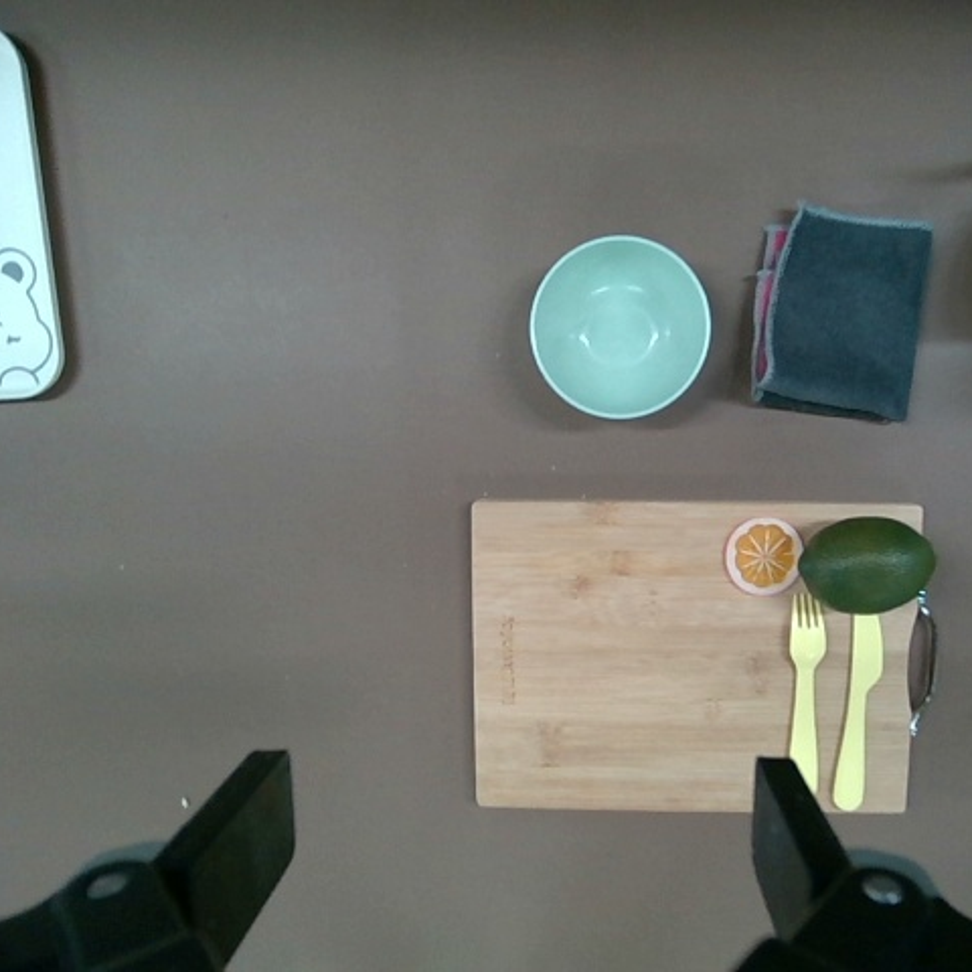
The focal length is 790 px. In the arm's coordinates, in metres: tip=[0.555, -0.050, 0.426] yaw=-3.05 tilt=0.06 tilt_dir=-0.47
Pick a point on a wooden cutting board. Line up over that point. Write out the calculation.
Wooden cutting board: at (632, 679)
Going straight down, the gripper lands at: (590, 522)
Gap right in the image ≈ 0.031 m
Gap up in the image ≈ -0.119 m
Image right, in the arm's axes = (cos(yaw), sin(yaw)) = (cos(-3.05), sin(-3.05)) = (-0.996, -0.091)
Image up, in the arm's axes = (-sin(yaw), cos(yaw)) = (0.091, -0.996)
Move = gap right × image right + gap up × image up = 0.031 × (-0.996, -0.091) + (-0.119) × (0.091, -0.996) = (-0.042, 0.116) m
Target = tip + move = (0.555, -0.050) + (-0.042, 0.116) = (0.513, 0.066) m
Length of the move = √((-0.042)² + 0.116²) = 0.123 m
Lined up before the move (within 0.02 m)? 0.123 ≥ 0.02, so no
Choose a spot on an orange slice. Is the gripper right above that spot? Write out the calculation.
Orange slice: at (764, 547)
Going straight down, the gripper lands at: (590, 522)
Gap right in the image ≈ 0.127 m
Gap up in the image ≈ -0.019 m
Image right, in the arm's axes = (cos(yaw), sin(yaw)) = (cos(-3.05), sin(-3.05)) = (-0.996, -0.091)
Image up, in the arm's axes = (-sin(yaw), cos(yaw)) = (0.091, -0.996)
Move = gap right × image right + gap up × image up = 0.127 × (-0.996, -0.091) + (-0.019) × (0.091, -0.996) = (-0.128, 0.007) m
Target = tip + move = (0.555, -0.050) + (-0.128, 0.007) = (0.427, -0.043) m
Length of the move = √((-0.128)² + 0.007²) = 0.128 m
Lined up (within 0.02 m)? 0.128 ≥ 0.02, so no
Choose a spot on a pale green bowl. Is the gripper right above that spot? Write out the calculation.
Pale green bowl: at (620, 308)
Going straight down, the gripper lands at: (590, 522)
Gap right in the image ≈ 0.024 m
Gap up in the image ≈ 0.154 m
Image right, in the arm's axes = (cos(yaw), sin(yaw)) = (cos(-3.05), sin(-3.05)) = (-0.996, -0.091)
Image up, in the arm's axes = (-sin(yaw), cos(yaw)) = (0.091, -0.996)
Move = gap right × image right + gap up × image up = 0.024 × (-0.996, -0.091) + 0.154 × (0.091, -0.996) = (-0.010, -0.156) m
Target = tip + move = (0.555, -0.050) + (-0.010, -0.156) = (0.545, -0.206) m
Length of the move = √((-0.010)² + (-0.156)²) = 0.156 m
Lined up (within 0.02 m)? 0.156 ≥ 0.02, so no
